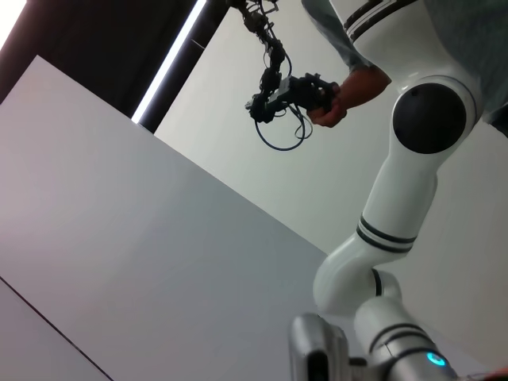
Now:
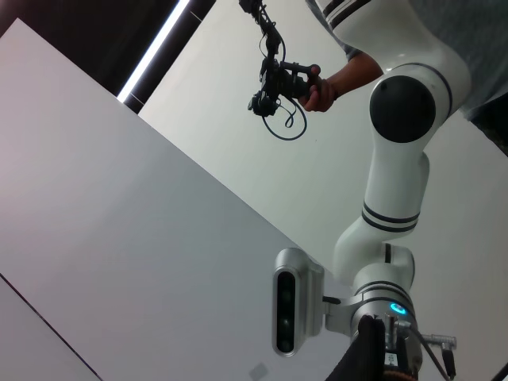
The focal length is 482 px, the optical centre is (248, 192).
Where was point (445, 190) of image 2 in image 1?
[464, 194]
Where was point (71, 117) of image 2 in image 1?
[95, 146]
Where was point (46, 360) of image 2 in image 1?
out of view
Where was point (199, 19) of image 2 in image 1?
[202, 47]
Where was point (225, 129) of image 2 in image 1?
[237, 150]
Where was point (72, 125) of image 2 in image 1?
[97, 155]
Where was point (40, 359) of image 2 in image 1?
out of view
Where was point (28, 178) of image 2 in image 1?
[58, 210]
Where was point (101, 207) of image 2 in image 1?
[131, 233]
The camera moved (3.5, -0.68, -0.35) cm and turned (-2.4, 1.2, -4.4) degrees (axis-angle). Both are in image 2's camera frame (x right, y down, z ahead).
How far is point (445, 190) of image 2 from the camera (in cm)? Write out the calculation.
Same point in image 1: (464, 194)
Lens distortion: small
Corrected for the turn = (464, 194) rotated by (2.4, -1.2, 4.4) degrees = (452, 190)
Disparity in x = 452 - 445 = 7 px, too small to triangulate
Estimated depth ≈ 250.8 cm
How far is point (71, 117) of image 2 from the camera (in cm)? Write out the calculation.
Same point in image 1: (95, 146)
Lens distortion: small
Corrected for the turn = (95, 146) rotated by (2.4, -1.2, 4.4) degrees = (88, 113)
Disparity in x = 88 - 71 = 17 px
Pixels from centre = 88 - 248 = -160 px
Depth = (focal length · move right - pixels from centre · move ahead) / disparity = (482 · 3.5 - (-160) · (-0.35)) / 17 = (1687 - 56) / 17 = 1631 / 17 = 95.9 cm
